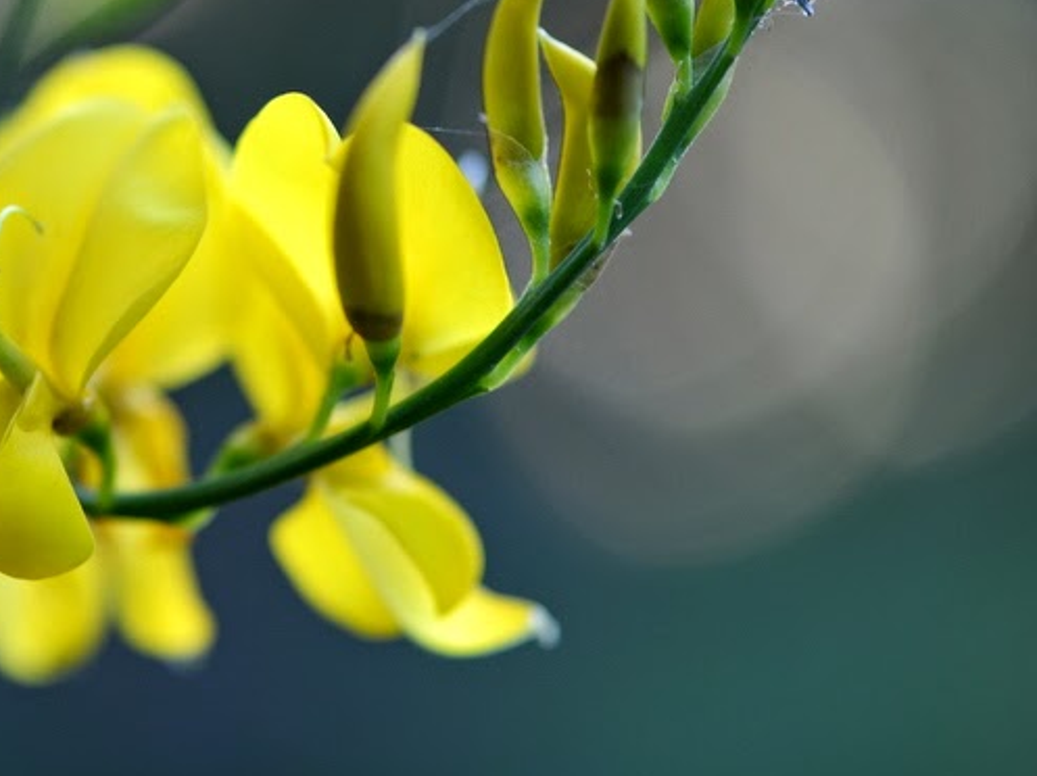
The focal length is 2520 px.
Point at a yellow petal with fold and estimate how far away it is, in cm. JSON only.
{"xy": [130, 247], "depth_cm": 10.1}
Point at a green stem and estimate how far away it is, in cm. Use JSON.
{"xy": [476, 357], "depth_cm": 9.4}
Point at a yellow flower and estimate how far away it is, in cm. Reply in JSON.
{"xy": [305, 341], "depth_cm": 11.2}
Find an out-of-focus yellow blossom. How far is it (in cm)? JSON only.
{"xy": [59, 349], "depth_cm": 10.5}
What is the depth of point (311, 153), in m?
0.106
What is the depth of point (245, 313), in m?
0.123
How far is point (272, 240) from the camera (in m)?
0.110
